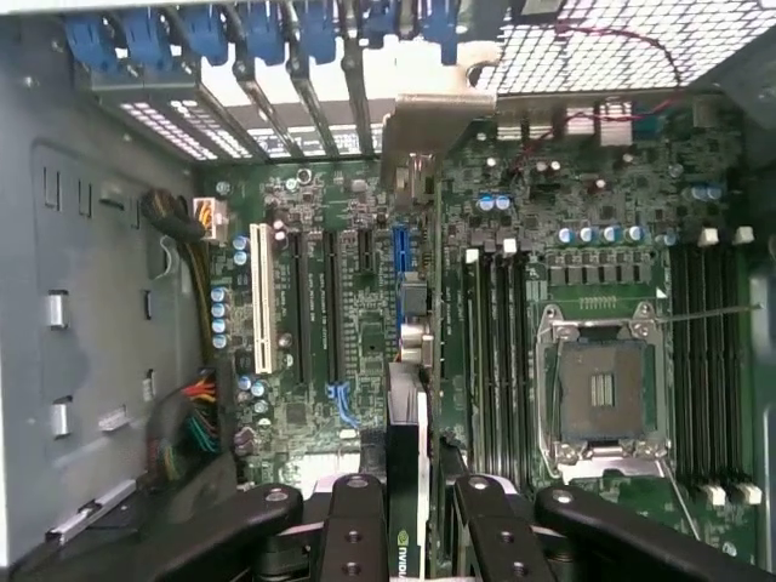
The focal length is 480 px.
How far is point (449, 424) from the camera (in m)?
0.285
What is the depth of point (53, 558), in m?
0.154
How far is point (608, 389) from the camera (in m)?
0.282
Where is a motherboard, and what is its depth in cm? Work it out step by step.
Pixel: (591, 370)
Endpoints: (235, 369), (746, 332)
Apparent size = √((746 − 235)² + (369 − 332)²) = 512 px
Actual size ≈ 30.6 cm
Distance from the camera = focal length × actual size ÷ apparent size = 480 × 30.6 ÷ 512 = 28.7 cm
